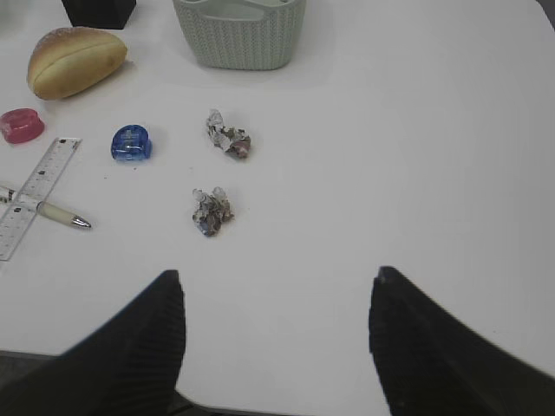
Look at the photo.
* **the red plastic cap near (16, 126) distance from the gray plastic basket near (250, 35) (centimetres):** 26.8
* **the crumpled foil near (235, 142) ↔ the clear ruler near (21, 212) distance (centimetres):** 21.0
